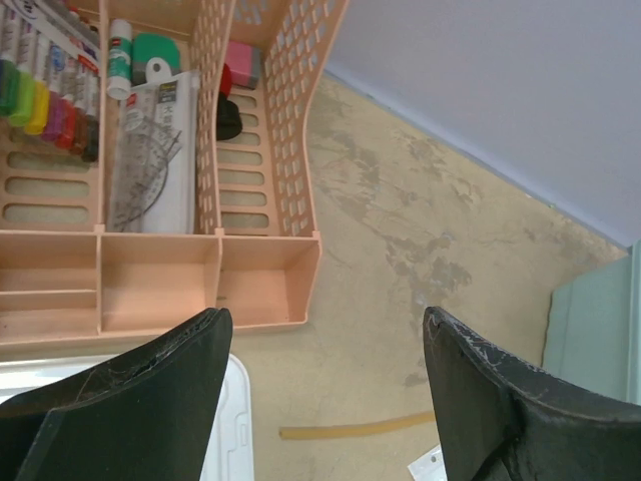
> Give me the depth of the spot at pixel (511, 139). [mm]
It's roughly 594 mm from the lens.
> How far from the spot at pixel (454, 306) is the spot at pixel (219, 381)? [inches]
16.5 in or so.
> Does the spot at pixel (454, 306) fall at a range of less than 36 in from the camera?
yes
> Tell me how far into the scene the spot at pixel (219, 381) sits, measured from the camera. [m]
About 0.138 m.
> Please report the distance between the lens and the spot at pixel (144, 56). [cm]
About 42.6 cm from the camera.
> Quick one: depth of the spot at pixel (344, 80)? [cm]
56.5 cm, roughly.
